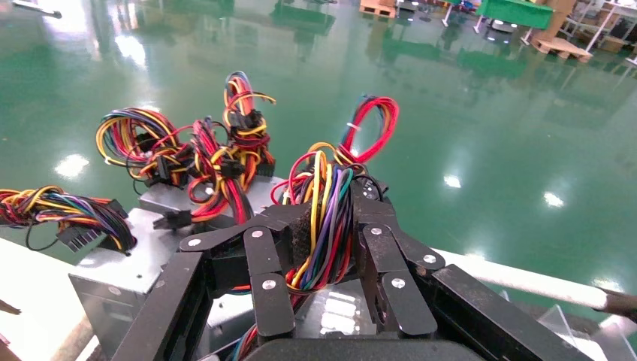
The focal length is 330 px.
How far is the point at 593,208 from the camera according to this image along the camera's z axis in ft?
6.694

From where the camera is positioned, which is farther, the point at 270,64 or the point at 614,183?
the point at 270,64

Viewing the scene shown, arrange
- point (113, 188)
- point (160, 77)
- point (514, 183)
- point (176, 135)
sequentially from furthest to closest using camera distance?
point (160, 77) > point (514, 183) > point (113, 188) > point (176, 135)

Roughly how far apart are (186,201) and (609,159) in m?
3.222

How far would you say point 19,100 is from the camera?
80.78 inches

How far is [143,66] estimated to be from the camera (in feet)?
8.666

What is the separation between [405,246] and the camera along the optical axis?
0.352 ft

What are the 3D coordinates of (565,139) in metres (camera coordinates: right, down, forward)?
(1.998, -0.363, 2.658)

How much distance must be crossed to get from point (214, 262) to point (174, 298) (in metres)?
0.024

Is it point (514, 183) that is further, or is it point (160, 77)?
point (160, 77)

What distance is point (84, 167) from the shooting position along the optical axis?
67.28 inches

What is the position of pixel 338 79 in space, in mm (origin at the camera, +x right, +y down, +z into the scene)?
(158, -963, 3018)

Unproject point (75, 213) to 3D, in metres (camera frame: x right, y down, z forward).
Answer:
(-0.197, 0.024, 0.261)

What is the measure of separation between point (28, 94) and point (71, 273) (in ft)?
8.580

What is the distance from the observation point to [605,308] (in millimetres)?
458

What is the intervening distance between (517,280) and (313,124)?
6.772 ft

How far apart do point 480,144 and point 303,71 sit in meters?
1.673

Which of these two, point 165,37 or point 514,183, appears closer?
point 514,183

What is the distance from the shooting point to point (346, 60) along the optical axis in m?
3.380

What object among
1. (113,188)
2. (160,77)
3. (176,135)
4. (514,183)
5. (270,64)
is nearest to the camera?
(176,135)

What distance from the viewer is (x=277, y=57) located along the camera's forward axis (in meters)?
3.210

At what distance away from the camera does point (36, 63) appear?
7.976 feet

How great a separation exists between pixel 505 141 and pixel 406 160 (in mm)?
939
